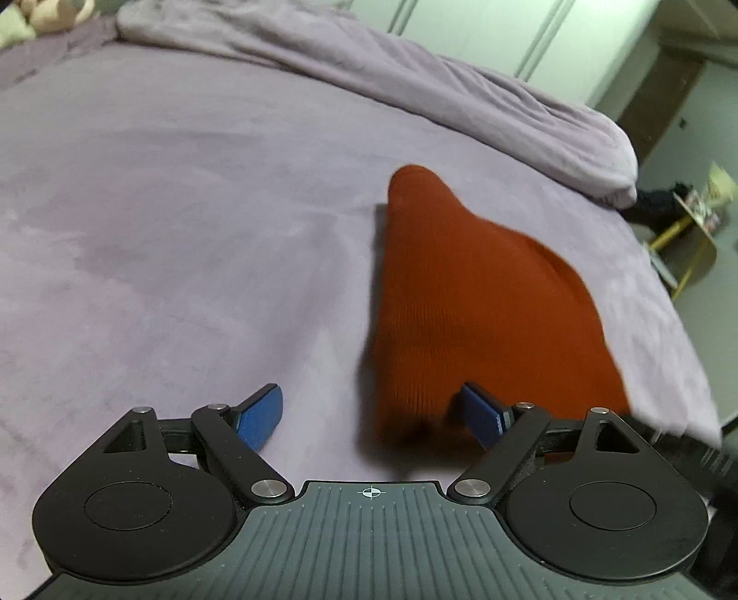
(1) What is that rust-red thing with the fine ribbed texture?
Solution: It looks like a knitted item, possibly a beanie or a folded garment.
(2) is the surface at 114,114 behind the surface at 481,278 depth-wise
Return a boolean.
Solution: true
(3) Could you tell me how far apart the small rust-red knitted garment near 470,296 and the rumpled purple duvet near 414,83 really are?
Solution: 60.3 centimeters
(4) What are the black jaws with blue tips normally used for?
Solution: gripping and picking things up
(5) Which one is more in the foreground, the rumpled purple duvet near 414,83 or the purple bed cover near 185,231?
Solution: the purple bed cover
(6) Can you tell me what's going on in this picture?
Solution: A black gripper with blue-tipped fingers is positioned in front of a rust-red knitted item resting on a pale purple bed, with a bunched-up blanket and white panels behind it.
